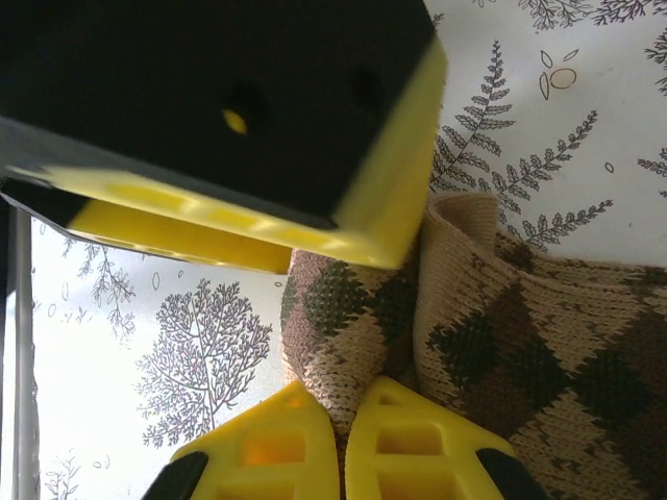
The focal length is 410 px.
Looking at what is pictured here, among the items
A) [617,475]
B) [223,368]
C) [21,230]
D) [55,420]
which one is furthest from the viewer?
[21,230]

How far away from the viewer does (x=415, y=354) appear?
8.8 cm

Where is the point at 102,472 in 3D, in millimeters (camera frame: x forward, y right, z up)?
(148, -86, -82)

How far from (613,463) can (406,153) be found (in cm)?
7.8

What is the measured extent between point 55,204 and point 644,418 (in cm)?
13.7

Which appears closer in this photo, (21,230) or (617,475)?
(617,475)

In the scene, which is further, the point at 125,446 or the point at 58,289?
the point at 58,289

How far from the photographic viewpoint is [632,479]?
0.081m

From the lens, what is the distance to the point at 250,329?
5.54 inches

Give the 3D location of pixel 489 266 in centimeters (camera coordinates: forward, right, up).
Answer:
(9.0, 3.4, -0.4)

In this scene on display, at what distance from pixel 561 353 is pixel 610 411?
0.046 ft

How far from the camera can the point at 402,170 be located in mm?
56

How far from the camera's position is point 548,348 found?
8.8 cm

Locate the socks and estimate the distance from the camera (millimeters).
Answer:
(500, 345), 88 millimeters

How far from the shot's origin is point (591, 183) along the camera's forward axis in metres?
0.108

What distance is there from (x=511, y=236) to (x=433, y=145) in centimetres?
6.0

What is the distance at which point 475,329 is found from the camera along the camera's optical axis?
8.8cm

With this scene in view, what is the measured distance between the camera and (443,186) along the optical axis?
12.7 cm
